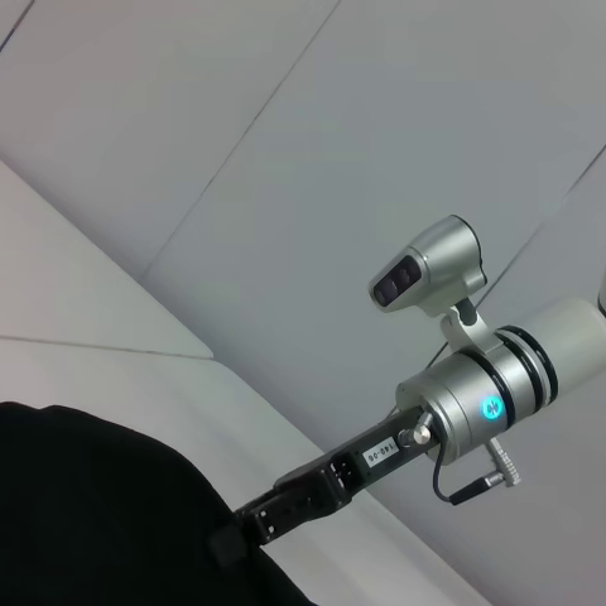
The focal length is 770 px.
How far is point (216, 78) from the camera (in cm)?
100.4
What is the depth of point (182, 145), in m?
1.019
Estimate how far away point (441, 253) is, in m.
0.514
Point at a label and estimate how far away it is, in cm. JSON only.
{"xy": [386, 448], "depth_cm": 47.6}
